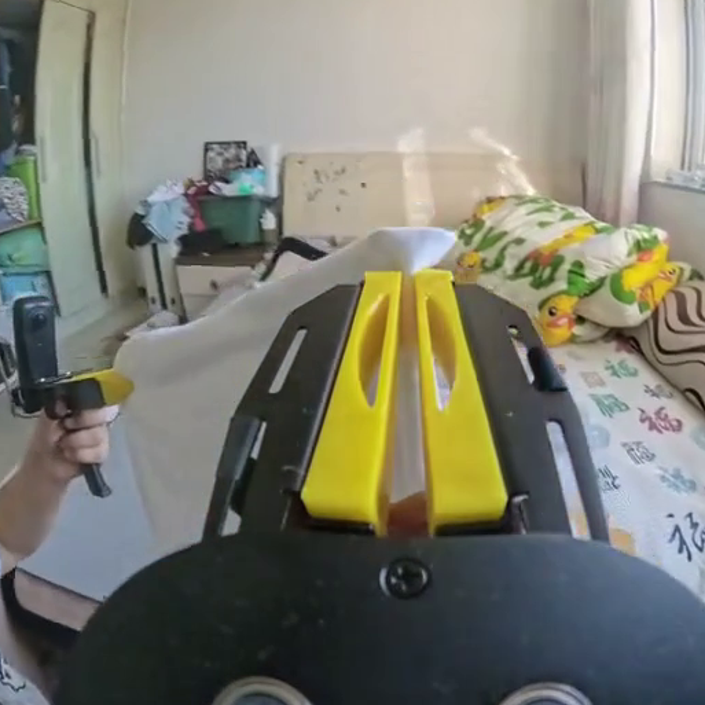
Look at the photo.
Question: Tell me the distance from the viewpoint to pixel (333, 128).
Answer: 2.04 m

Question: Tell me if pixel (349, 197) is nearer to the camera than 1 m. (Y/N)
Answer: N

Question: From pixel (363, 36), how far is pixel (239, 265)?
Answer: 1.51 m

Question: Guess how far pixel (426, 154) is from the lens.
Answer: 2.02 m

Question: What's the camera's distance to pixel (363, 36)?
Answer: 1.75 m

